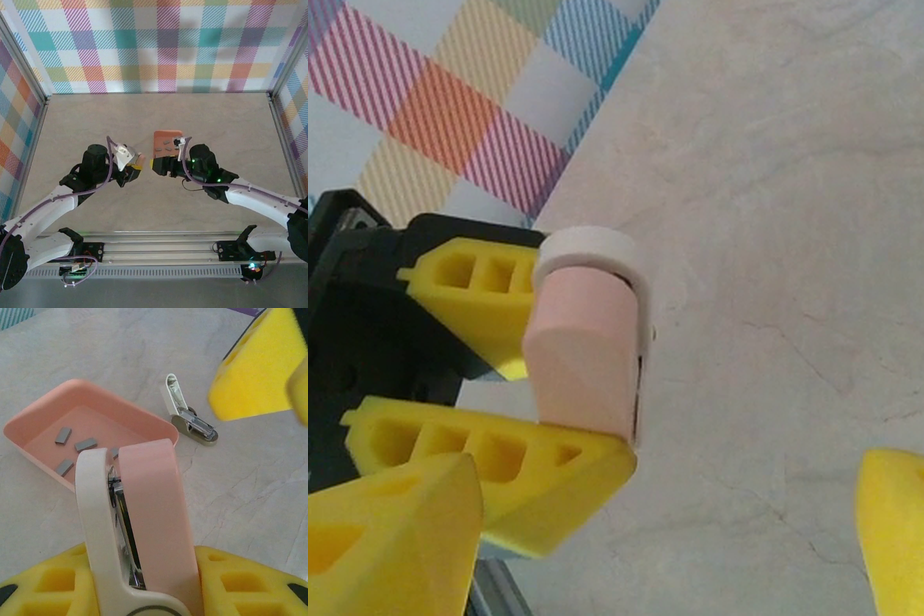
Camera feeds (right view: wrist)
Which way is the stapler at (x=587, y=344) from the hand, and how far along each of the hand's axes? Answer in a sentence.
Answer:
Travel 0.015 meters to the left, 0.002 meters up and 0.034 meters forward.
